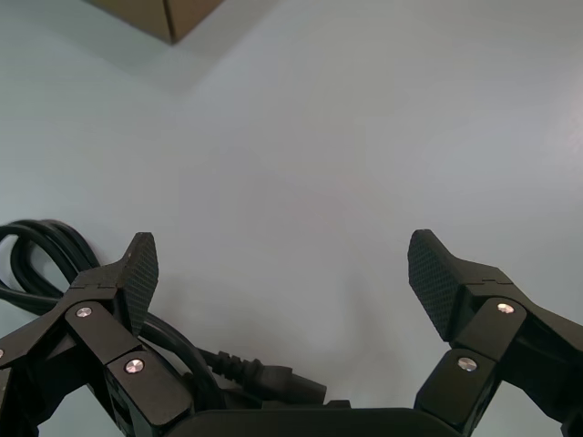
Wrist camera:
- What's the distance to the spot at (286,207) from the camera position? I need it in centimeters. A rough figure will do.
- 25 cm
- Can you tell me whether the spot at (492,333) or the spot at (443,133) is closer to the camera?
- the spot at (492,333)
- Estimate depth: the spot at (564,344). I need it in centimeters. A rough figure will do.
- 10 cm
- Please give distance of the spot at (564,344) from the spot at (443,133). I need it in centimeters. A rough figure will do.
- 20 cm
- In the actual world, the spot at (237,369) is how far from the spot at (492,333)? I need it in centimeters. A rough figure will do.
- 13 cm
